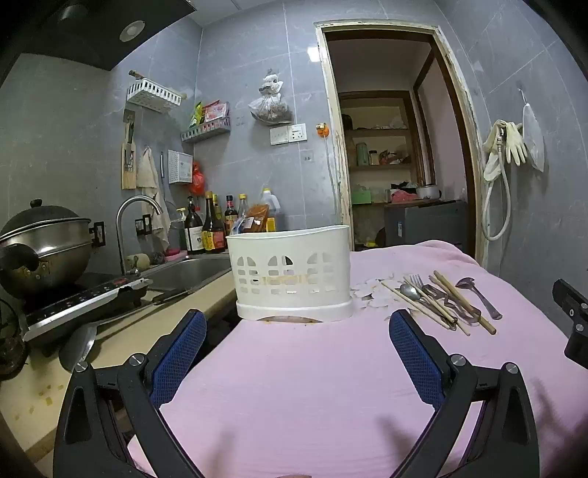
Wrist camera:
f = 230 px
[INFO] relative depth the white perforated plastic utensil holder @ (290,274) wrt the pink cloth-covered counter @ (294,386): 124 mm
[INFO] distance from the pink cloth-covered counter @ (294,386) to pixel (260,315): 159 mm
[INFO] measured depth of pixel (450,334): 217 mm
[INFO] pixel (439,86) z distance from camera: 1124 mm
